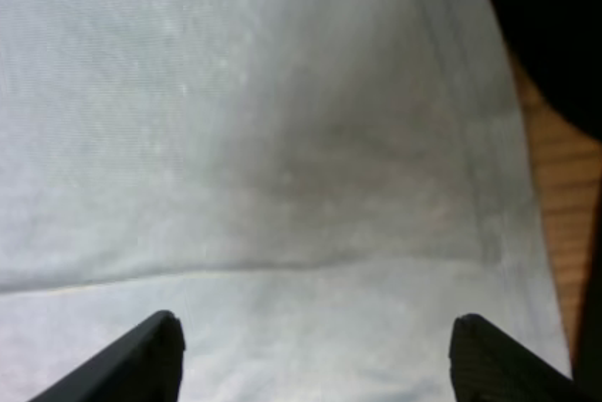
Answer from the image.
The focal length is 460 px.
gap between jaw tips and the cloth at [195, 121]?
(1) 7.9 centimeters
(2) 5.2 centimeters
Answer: 1
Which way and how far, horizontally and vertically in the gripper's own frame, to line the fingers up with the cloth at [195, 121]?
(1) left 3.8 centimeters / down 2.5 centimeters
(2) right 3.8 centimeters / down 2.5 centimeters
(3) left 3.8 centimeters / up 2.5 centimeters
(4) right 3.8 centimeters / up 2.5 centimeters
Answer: 3
